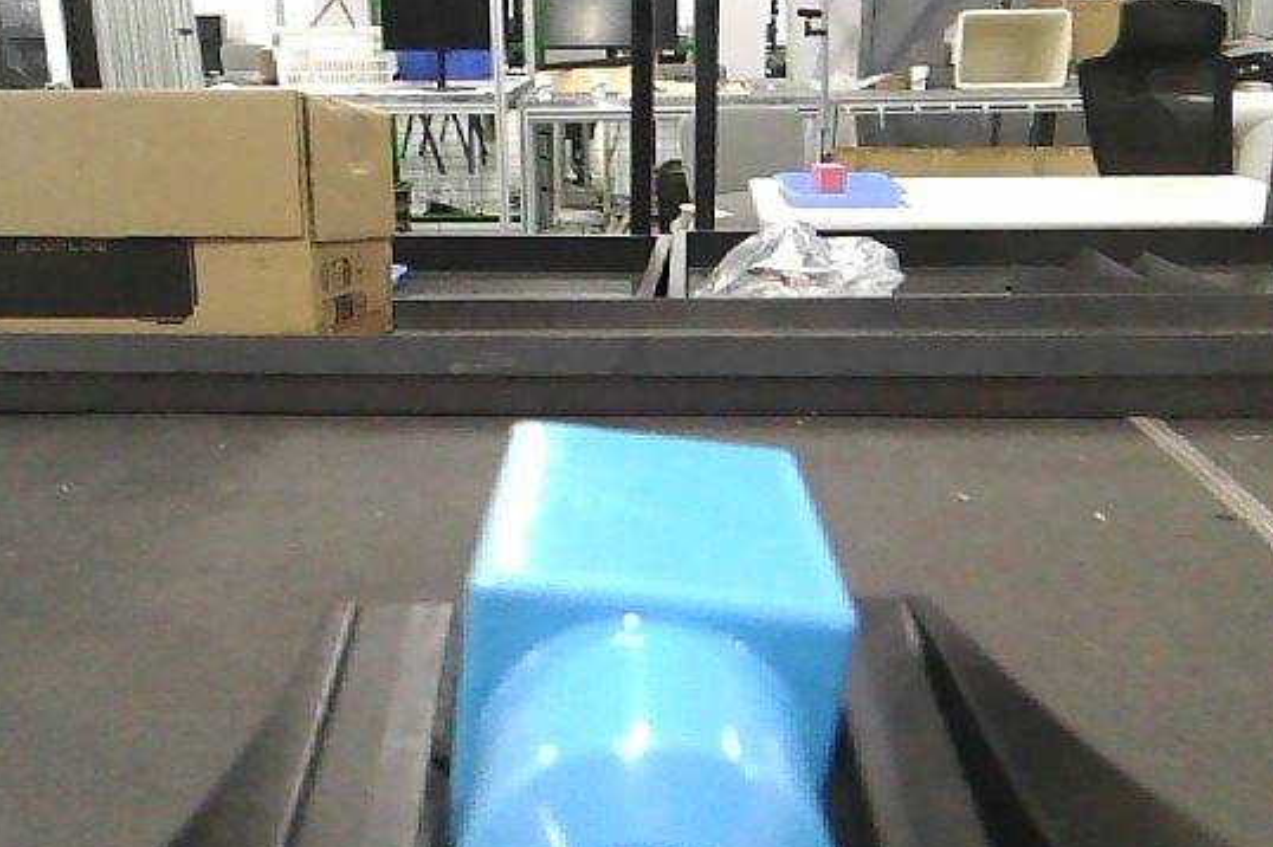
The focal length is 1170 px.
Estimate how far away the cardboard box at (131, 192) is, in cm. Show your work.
Actual span ≈ 21.0 cm
Edge pixels: (131, 93), (131, 330)
Apparent span = 330 - 93 = 237 px
Distance from the camera = focal length * actual span / apparent span = 1170 * 21.0 / 237 = 103.7 cm
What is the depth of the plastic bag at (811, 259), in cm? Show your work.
Actual span ≈ 25.7 cm
Edge pixels: (725, 259), (897, 259)
Apparent span = 897 - 725 = 172 px
Distance from the camera = focal length * actual span / apparent span = 1170 * 25.7 / 172 = 174.8 cm
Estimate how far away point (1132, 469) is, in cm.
90.8
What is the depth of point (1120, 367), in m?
0.994
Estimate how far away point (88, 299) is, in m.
1.064
